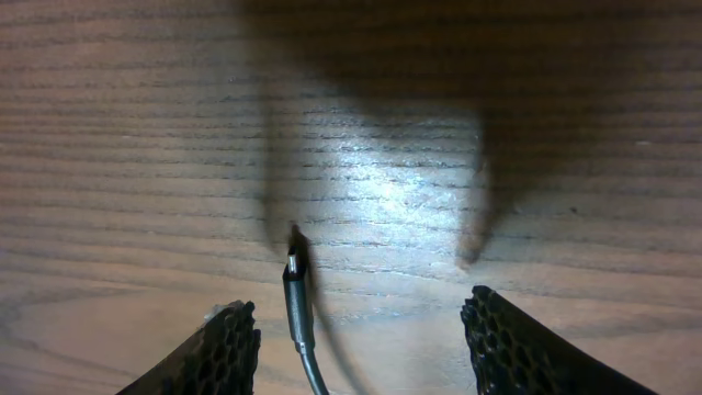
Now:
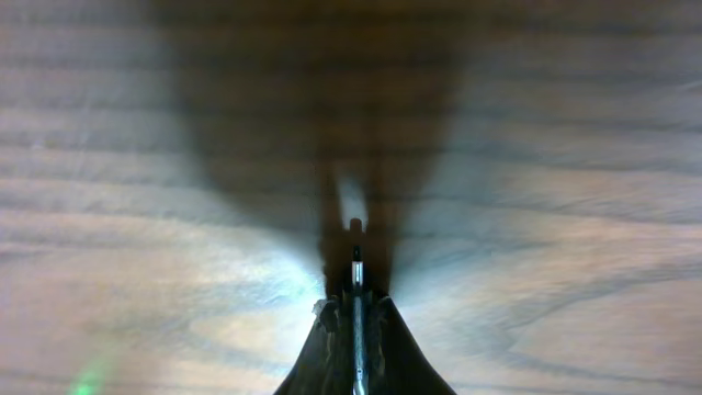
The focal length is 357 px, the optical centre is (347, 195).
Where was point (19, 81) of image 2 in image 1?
[146, 201]
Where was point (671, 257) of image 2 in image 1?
[577, 320]
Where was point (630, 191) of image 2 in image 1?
[527, 275]
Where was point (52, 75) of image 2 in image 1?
[163, 199]
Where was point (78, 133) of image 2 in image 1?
[173, 227]
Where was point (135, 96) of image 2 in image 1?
[206, 210]
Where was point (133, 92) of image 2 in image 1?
[205, 208]
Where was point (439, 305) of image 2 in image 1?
[409, 344]
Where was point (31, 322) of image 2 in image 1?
[129, 334]
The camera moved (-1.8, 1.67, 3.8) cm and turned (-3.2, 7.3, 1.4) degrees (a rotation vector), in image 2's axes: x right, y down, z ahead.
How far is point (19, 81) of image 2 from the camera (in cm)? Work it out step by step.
Same point in image 1: (146, 201)
Lens distortion: small
Without the rotation = (146, 201) rotated by (3.2, -7.3, -1.4) degrees = (81, 187)
Shift in y = 187 - 81 = 106 px
Pixels from centre = 187 - 195 = -8 px
Depth = (focal length · move down - pixels from centre · move ahead) / shift = (357 · 1.67 - (-8) · 3.8) / 106 = (596.19 - (-30.4)) / 106 = 626.59 / 106 = 5.9 cm
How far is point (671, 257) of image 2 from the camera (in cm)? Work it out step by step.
Same point in image 1: (577, 320)
Lens distortion: small
Without the rotation = (577, 320) rotated by (3.2, -7.3, -1.4) degrees = (517, 286)
Shift in x = 517 - 671 = -154 px
Pixels from centre = 517 - 347 = 170 px
Depth = (focal length · move right - pixels from centre · move ahead) / shift = (357 · (-1.8) - 170 · 3.8) / (-154) = (-642.6 - 646) / (-154) = -1288.6 / (-154) = 8.4 cm
